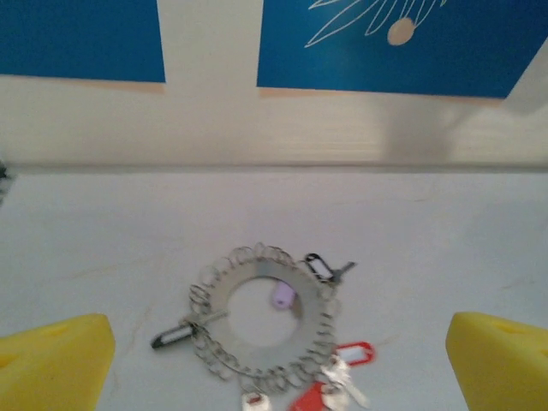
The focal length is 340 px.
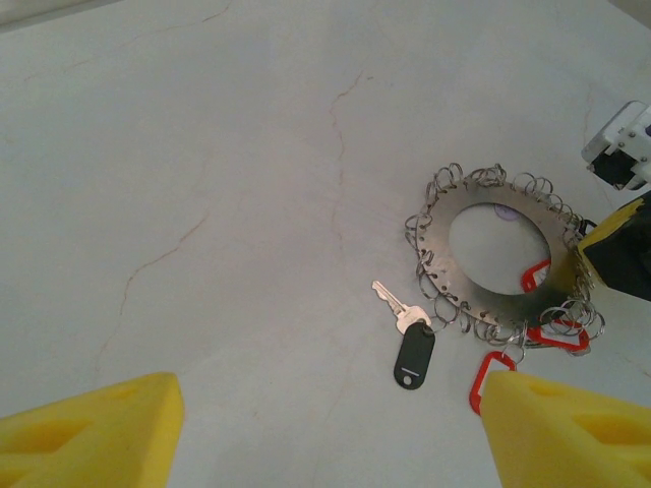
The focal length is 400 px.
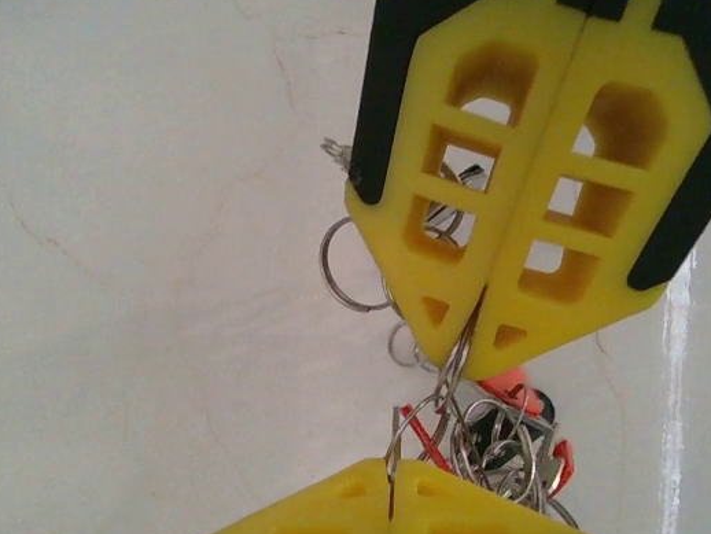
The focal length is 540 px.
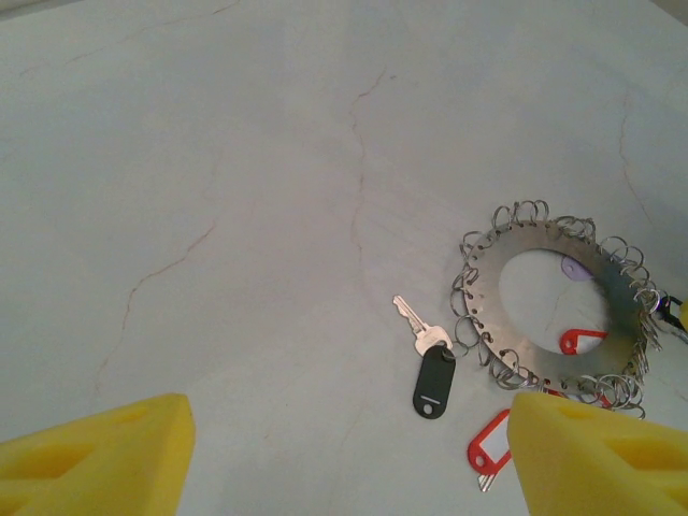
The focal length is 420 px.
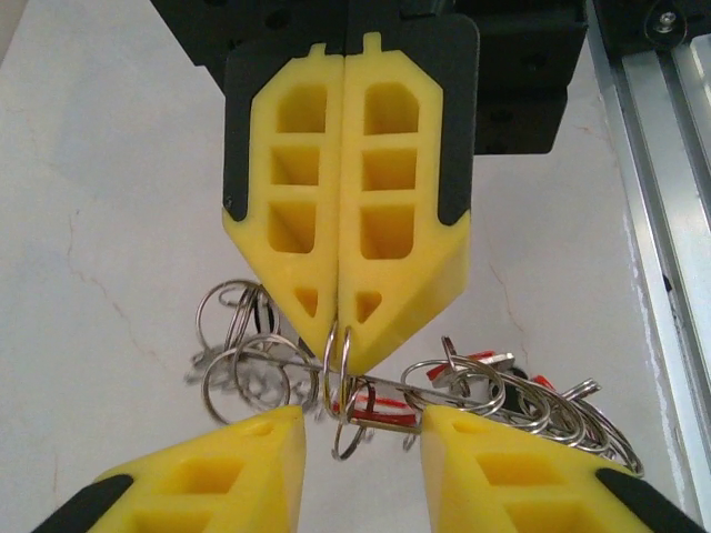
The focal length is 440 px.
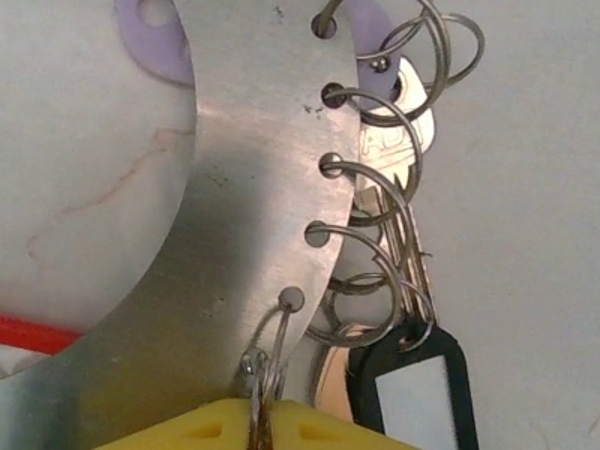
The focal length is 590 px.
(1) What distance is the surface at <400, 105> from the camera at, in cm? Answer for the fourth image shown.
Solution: 39.0
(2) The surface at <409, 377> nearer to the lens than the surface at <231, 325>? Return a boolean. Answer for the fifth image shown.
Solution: True
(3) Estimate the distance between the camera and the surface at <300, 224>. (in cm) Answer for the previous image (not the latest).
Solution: 9.4
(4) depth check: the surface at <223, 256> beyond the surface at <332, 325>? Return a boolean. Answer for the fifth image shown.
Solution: True
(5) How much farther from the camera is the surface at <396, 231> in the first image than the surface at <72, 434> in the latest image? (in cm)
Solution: 39.4
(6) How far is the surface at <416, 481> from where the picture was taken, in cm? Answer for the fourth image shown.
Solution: 25.0
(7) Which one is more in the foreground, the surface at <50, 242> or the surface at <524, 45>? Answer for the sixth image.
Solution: surface at <50, 242>
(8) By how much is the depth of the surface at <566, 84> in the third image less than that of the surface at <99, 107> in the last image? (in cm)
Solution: 2.8
